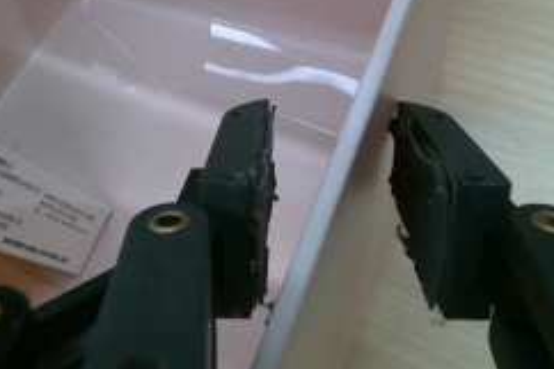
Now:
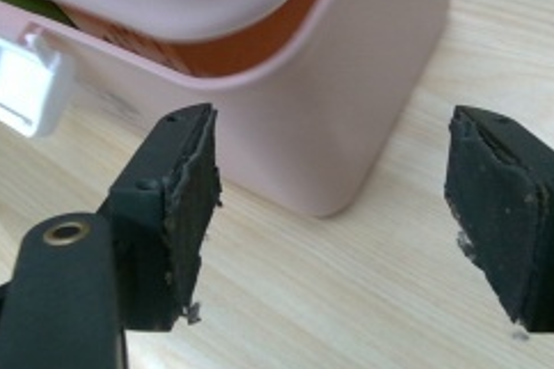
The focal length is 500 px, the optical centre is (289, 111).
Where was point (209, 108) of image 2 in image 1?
on the gripper
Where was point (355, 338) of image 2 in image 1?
out of view
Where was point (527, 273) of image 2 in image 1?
on the gripper
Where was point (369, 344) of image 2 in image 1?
out of view
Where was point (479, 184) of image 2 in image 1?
on the gripper
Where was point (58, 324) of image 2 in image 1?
on the gripper
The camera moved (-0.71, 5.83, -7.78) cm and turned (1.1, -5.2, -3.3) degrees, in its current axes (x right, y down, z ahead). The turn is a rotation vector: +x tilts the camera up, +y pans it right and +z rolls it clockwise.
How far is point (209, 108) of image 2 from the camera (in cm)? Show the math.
Match in image 1: it moves with the camera, so can't triangulate
Depth: about 10.4 cm
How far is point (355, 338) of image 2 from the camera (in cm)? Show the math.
Match in image 1: out of view, so can't triangulate
Depth: about 20.7 cm
